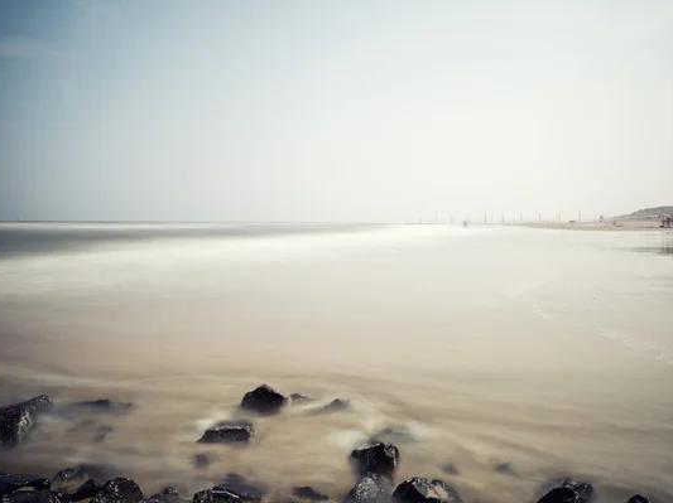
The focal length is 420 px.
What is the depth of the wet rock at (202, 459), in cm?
527.0
